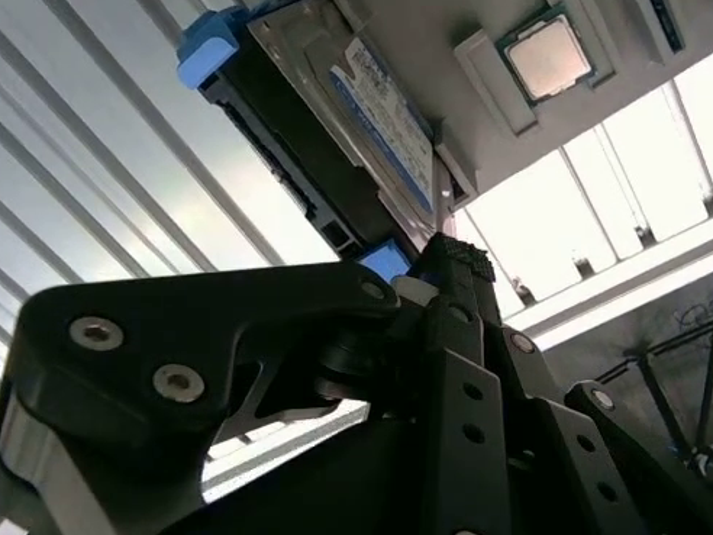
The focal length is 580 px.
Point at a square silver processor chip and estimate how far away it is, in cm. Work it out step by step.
Position in the image: (549, 60)
Endpoints: (531, 28), (565, 88)
Size in the image = √((565 − 531)² + (88 − 28)²) = 69 px
True size ≈ 3.3 cm
Distance from the camera = focal length × true size ÷ size in the image = 580 × 3.3 ÷ 69 = 27.7 cm
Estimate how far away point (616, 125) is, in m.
0.308
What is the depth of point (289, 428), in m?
0.432
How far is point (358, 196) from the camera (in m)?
0.168
